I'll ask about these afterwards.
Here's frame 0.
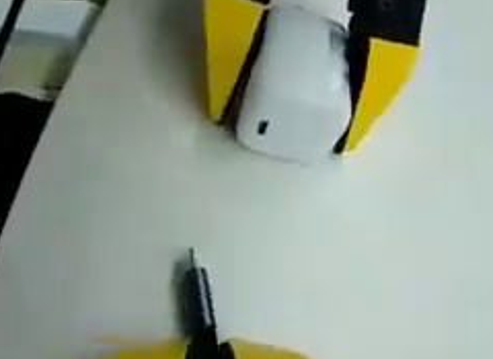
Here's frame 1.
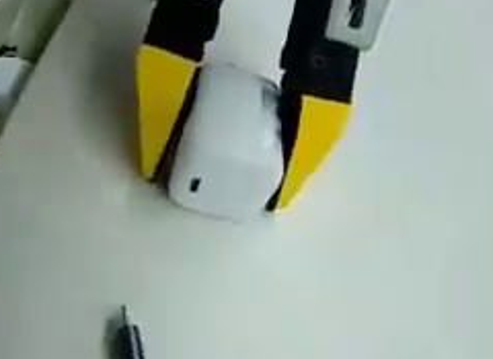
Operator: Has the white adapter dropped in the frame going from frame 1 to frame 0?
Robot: no
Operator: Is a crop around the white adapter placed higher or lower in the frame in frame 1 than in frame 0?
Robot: lower
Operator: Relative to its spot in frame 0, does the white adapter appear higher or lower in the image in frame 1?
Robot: lower
